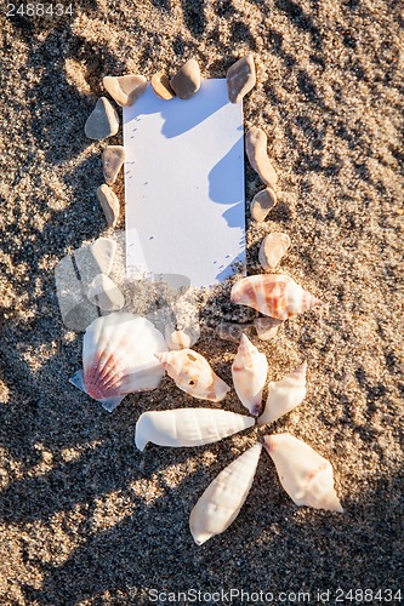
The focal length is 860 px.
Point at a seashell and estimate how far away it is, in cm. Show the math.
Pixel: (188, 427)
Edge pixels: (136, 430), (254, 422)
Size in pixels = sqrt((254 - 136)^2 + (430 - 422)^2) = 118 px
True size ≈ 5.0 cm
Depth = focal length * true size / size in pixels = 860 * 5.0 / 118 = 36.4 cm
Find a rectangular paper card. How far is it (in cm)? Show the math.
Pixel: (185, 186)
Edge pixels: (185, 101), (192, 285)
Size in pixels = sqrt((192 - 185)^2 + (285 - 101)^2) = 184 px
True size ≈ 8.1 cm
Depth = focal length * true size / size in pixels = 860 * 8.1 / 184 = 37.9 cm
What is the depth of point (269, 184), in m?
0.37
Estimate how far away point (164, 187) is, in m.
0.38
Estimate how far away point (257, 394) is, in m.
0.36
